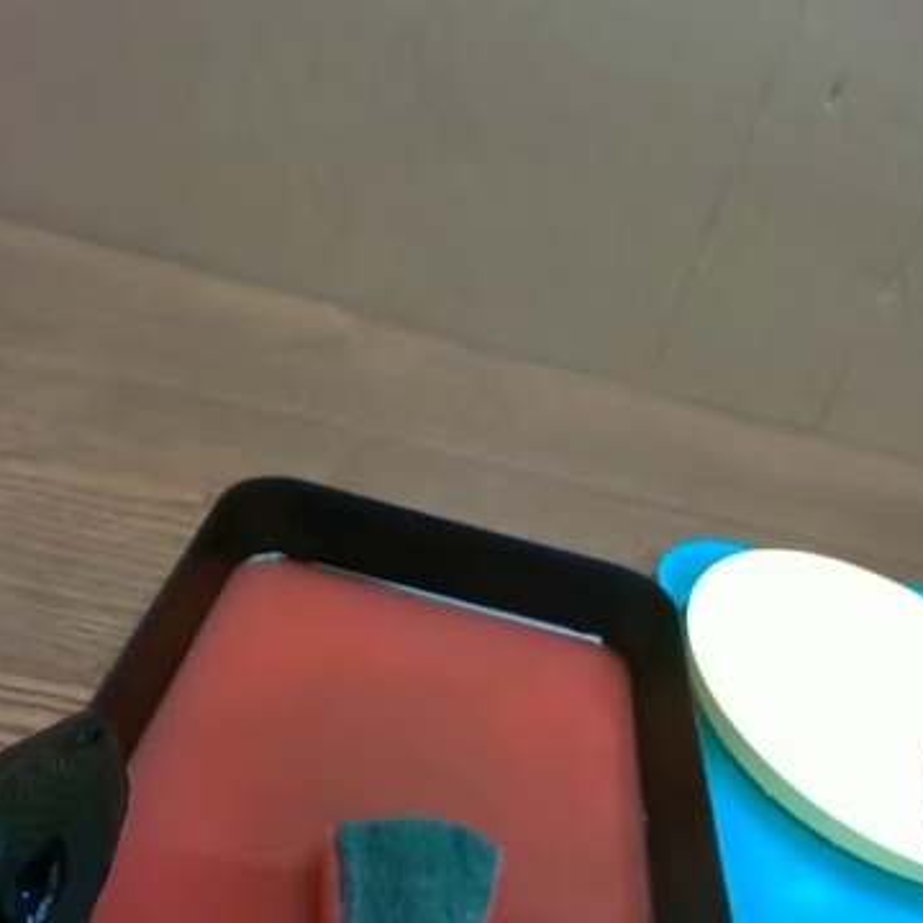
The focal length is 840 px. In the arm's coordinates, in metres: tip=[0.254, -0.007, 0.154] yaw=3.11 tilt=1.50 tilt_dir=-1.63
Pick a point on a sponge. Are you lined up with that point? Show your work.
Sponge: at (411, 867)
Going straight down, the gripper lands: below the picture
Gap right in the picture ≈ 0.010 m
Gap up in the picture ≈ 0.073 m
Picture right, in the arm's axes = (cos(yaw), sin(yaw)) = (cos(3.11), sin(3.11)) = (-1.000, 0.032)
Picture up, in the arm's axes = (-sin(yaw), cos(yaw)) = (-0.032, -1.000)
Move = gap right · picture right + gap up · picture up = 0.010 · (-1.000, 0.032) + 0.073 · (-0.032, -1.000) = (-0.012, -0.073) m
New position = tip + move = (0.254, -0.007) + (-0.012, -0.073) = (0.242, -0.080) m
Distance to move = √((-0.012)² + (-0.073)²) = 0.074 m
Lined up (within 0.02 m)? 0.074 ≥ 0.02, so no
